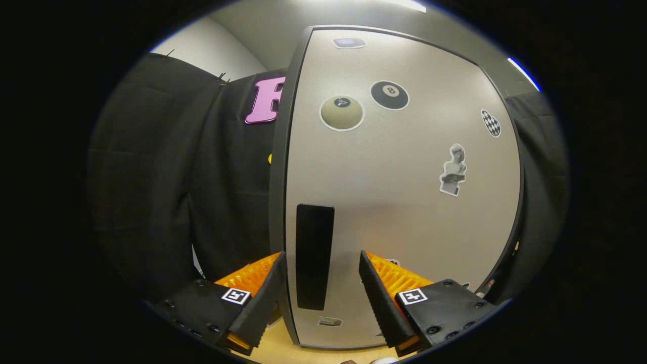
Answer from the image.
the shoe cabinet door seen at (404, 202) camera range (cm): 14.2
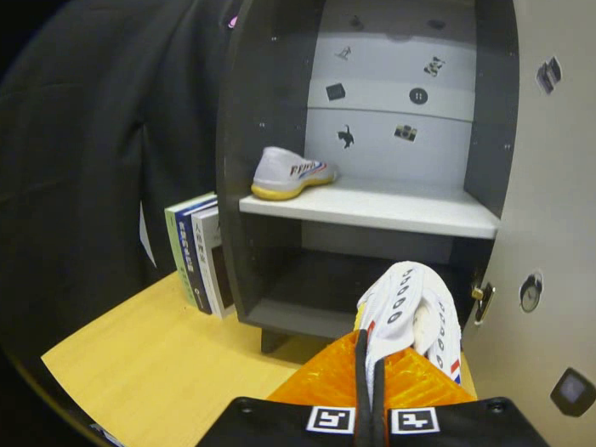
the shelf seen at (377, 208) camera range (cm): 33.4
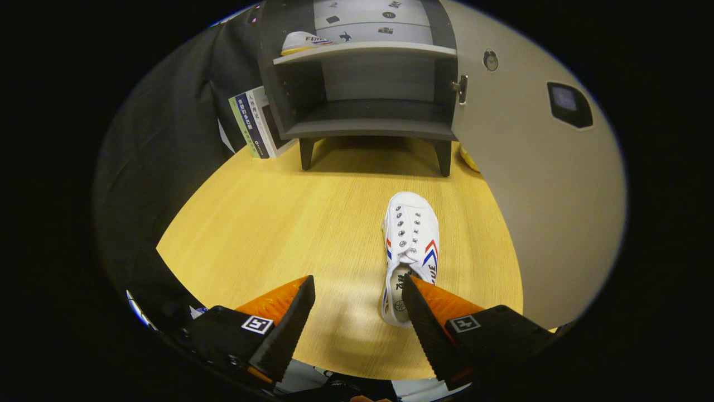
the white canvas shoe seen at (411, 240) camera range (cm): 14.0
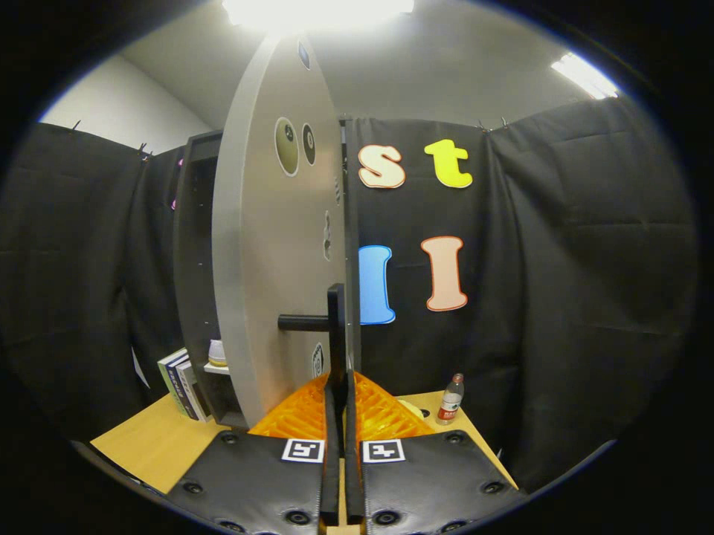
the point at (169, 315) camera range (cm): 43.6
